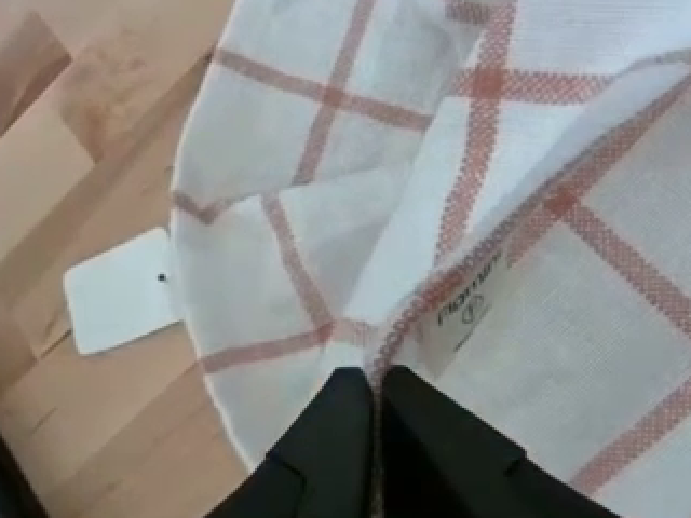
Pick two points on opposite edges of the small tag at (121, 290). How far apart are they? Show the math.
Actual span ≈ 3.6 cm
Edge pixels: (108, 251), (137, 337)
Span in the image = √((137 − 108)² + (337 − 251)²) = 91 px
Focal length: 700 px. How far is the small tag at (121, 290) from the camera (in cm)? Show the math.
Depth = focal length × actual span / span in the image = 700 × 3.6 / 91 = 27.7 cm
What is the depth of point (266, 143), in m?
0.244
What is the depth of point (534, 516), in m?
0.062
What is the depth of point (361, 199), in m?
0.232
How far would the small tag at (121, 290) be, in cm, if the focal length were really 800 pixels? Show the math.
Depth = focal length × actual span / span in the image = 800 × 3.6 / 91 = 31.6 cm
